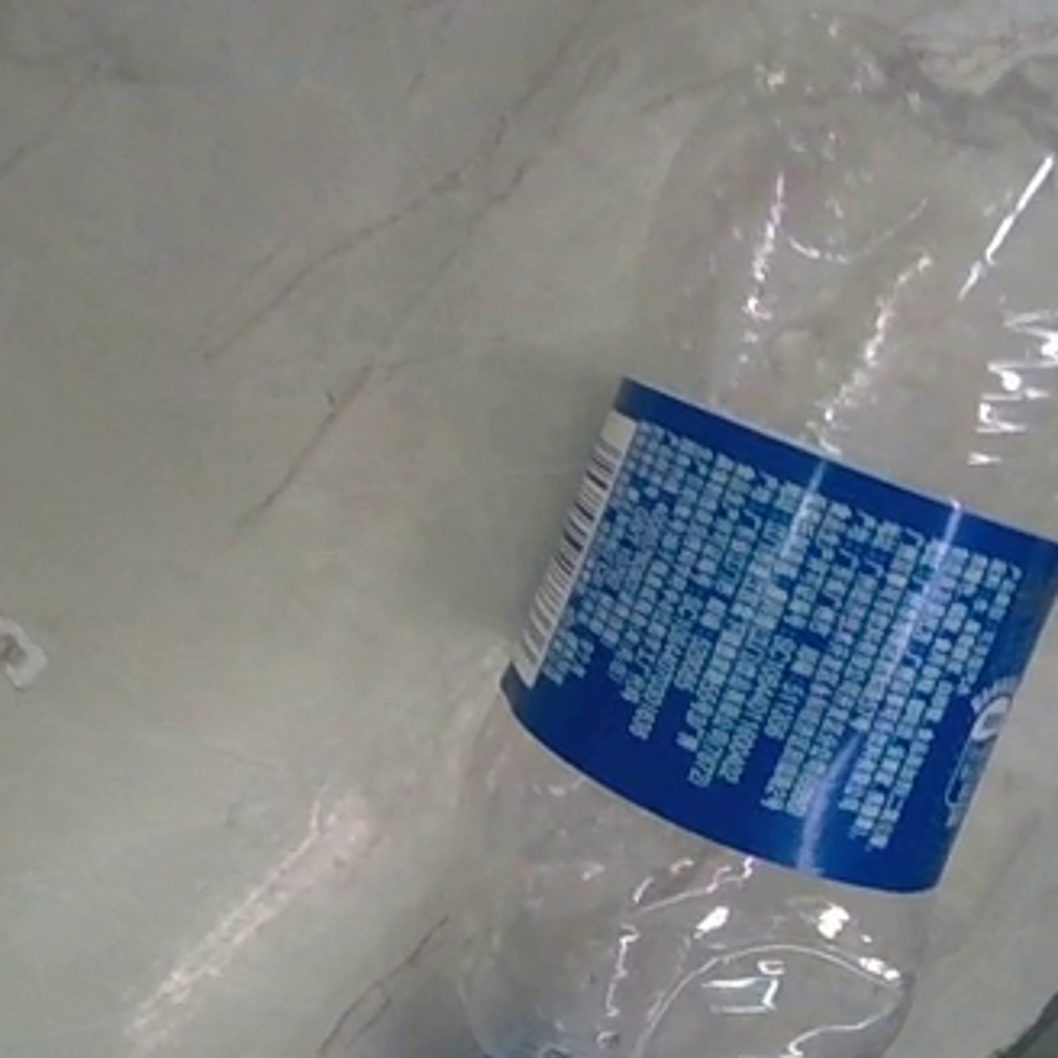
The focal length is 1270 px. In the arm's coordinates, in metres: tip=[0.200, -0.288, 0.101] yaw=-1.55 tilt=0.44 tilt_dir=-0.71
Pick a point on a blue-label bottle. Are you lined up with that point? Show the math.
Blue-label bottle: at (814, 656)
Where the gripper would land: (337, 685)
Error right in the picture ≈ 0.039 m
Error up in the picture ≈ 0.014 m
Picture right, in the arm's axes = (cos(yaw), sin(yaw)) = (cos(-1.55), sin(-1.55)) = (0.021, -1.000)
Picture up, in the arm's axes = (-sin(yaw), cos(yaw)) = (1.000, 0.021)
Move = error right × picture right + error up × picture up = 0.039 × (0.021, -1.000) + 0.014 × (1.000, 0.021) = (0.015, -0.039) m
New position = tip + move = (0.200, -0.288) + (0.015, -0.039) = (0.215, -0.327) m
Length of the move = √(0.015² + (-0.039)²) = 0.042 m
Lined up (within 0.02 m)? 0.042 ≥ 0.02, so no
